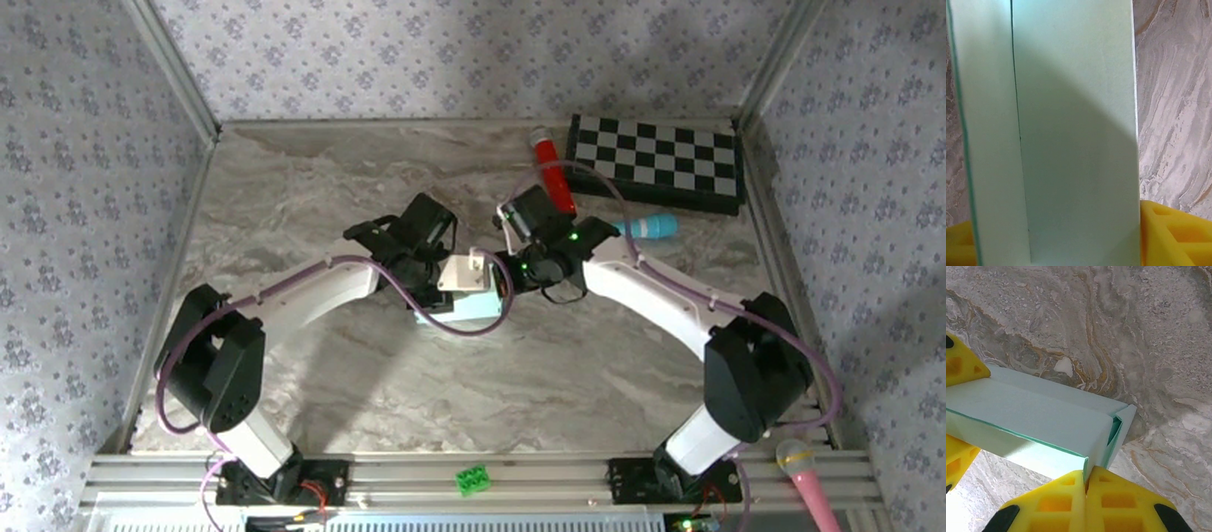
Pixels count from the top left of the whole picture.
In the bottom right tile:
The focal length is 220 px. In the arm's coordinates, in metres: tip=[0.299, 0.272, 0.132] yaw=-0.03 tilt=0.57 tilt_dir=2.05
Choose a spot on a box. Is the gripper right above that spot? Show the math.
Box: at (1028, 415)
Where the gripper would land: (1122, 441)
Gap right in the image ~ -0.023 m
Gap up in the image ~ 0.028 m
Image right, in the arm's axes = (cos(yaw), sin(yaw)) = (cos(-0.03), sin(-0.03)) = (1.000, -0.030)
Image up, in the arm's axes = (-sin(yaw), cos(yaw)) = (0.030, 1.000)
Move = gap right * image right + gap up * image up = -0.023 * (1.000, -0.030) + 0.028 * (0.030, 1.000) = (-0.022, 0.029) m
Target = tip + move = (0.299, 0.272) + (-0.022, 0.029) = (0.277, 0.301) m
Length of the move = sqrt((-0.022)**2 + 0.029**2) = 0.036 m
Lined up (within 0.02 m)? 0.036 >= 0.02, so no
